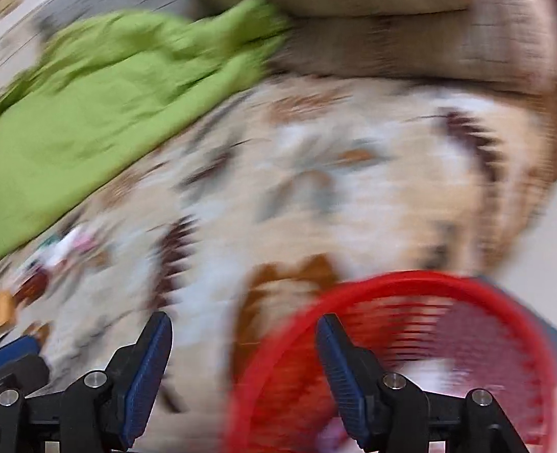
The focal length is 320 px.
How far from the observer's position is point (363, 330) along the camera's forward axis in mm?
228

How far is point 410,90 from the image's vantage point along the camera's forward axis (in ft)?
1.305

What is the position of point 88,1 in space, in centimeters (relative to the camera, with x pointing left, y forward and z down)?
(54.7, 63.3, -69.6)

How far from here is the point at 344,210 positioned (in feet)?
0.961

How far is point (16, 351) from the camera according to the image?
153mm

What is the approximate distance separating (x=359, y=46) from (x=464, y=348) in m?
0.500

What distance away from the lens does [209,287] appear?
0.919 feet

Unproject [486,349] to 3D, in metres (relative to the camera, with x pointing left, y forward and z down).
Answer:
(-0.153, 0.177, 0.085)

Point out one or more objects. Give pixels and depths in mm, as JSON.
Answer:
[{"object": "red basket", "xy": [402, 280], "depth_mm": 206}]

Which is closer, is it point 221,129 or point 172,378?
point 172,378

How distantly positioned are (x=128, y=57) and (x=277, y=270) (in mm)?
775

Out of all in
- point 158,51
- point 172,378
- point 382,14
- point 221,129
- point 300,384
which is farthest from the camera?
point 158,51

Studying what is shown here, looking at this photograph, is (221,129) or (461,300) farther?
(221,129)

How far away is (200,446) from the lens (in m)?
0.197

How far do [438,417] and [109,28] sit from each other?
981mm

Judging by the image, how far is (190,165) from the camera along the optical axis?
0.500 metres

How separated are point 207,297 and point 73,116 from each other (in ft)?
2.261

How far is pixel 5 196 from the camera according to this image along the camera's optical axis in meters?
0.566
